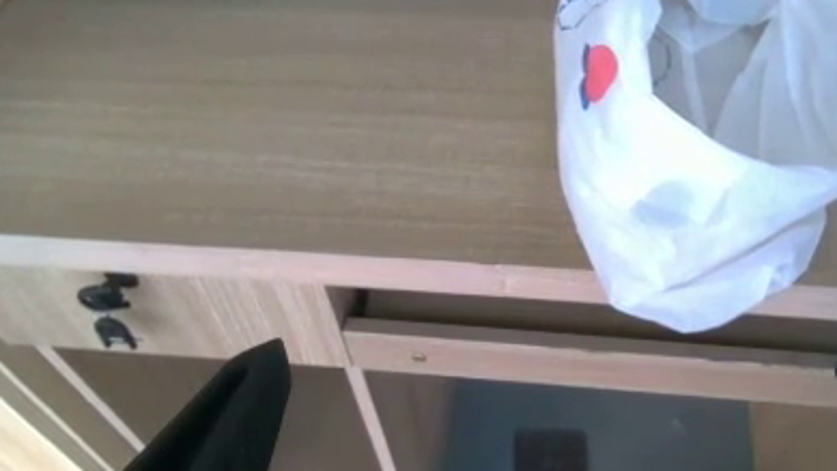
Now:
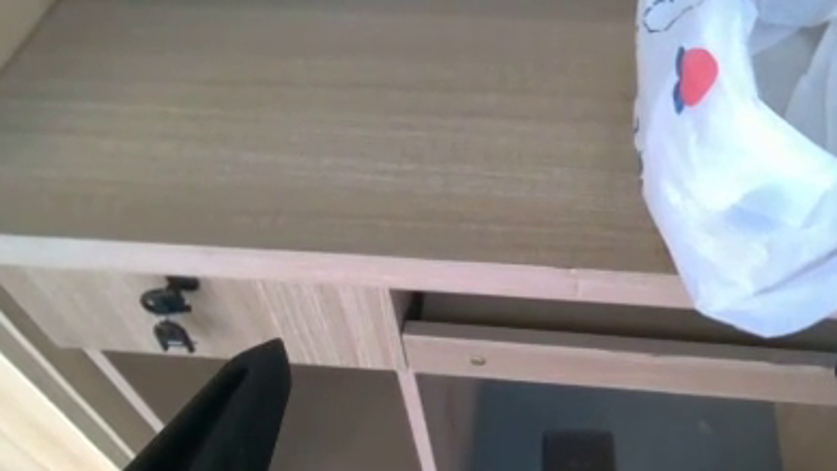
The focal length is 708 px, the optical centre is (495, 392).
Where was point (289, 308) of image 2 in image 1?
[228, 304]
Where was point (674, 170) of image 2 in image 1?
[583, 166]
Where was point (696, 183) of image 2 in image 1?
[602, 179]
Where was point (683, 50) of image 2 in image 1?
[588, 47]
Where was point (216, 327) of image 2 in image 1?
[158, 324]
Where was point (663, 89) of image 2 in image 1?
[572, 85]
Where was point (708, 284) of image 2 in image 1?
[620, 280]
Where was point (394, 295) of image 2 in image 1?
[331, 292]
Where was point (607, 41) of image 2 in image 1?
[550, 40]
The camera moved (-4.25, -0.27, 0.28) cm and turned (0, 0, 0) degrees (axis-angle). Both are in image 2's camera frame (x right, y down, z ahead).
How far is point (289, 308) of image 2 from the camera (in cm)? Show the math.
Same point in image 1: (228, 304)
Lens distortion: small
Corrected for the turn = (228, 304) rotated by (0, 0, 0) degrees = (228, 304)
Parallax in x = 228 - 289 = -61 px
Pixels from centre = 228 - 495 = -267 px
Depth = (focal length · move right - pixels from centre · move ahead) / parallax = (708 · (-4.25) - (-267) · 0.28) / (-61) = (-3009 - (-74.76)) / (-61) = -2934.24 / (-61) = 48.1 cm
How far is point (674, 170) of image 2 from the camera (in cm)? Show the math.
Same point in image 1: (583, 166)
Lens distortion: small
Corrected for the turn = (583, 166) rotated by (0, 0, 0) degrees = (583, 166)
Parallax in x = 583 - 674 = -91 px
Pixels from centre = 583 - 495 = 88 px
Depth = (focal length · move right - pixels from centre · move ahead) / parallax = (708 · (-4.25) - 88 · 0.28) / (-91) = (-3009 - 24.64) / (-91) = -3033.64 / (-91) = 33.3 cm
